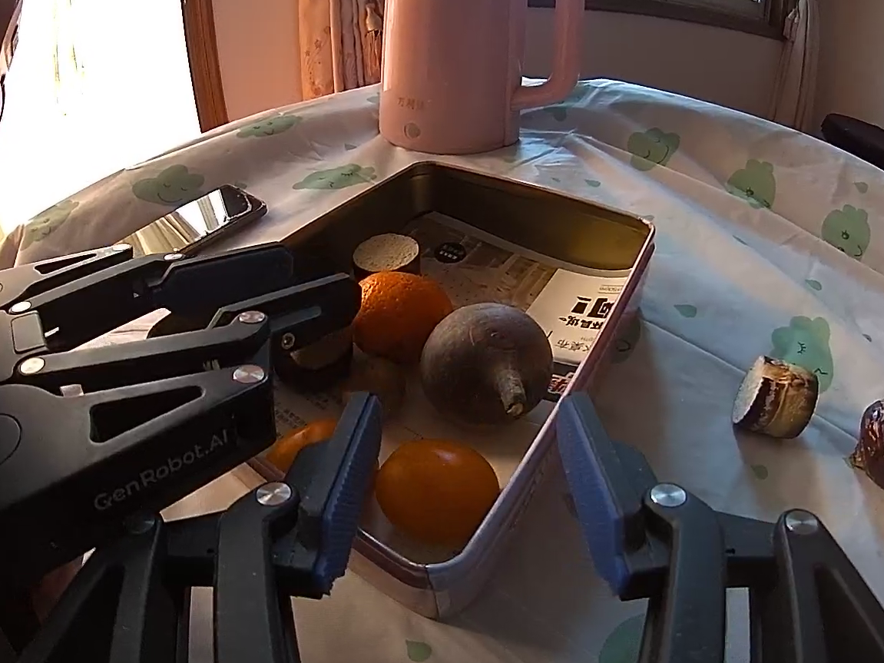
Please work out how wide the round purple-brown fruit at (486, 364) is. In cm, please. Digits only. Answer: 4.6
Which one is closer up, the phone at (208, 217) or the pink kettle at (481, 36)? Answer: phone
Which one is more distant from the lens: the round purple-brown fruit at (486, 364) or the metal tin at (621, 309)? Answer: metal tin
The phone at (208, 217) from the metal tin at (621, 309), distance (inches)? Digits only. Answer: 11.4
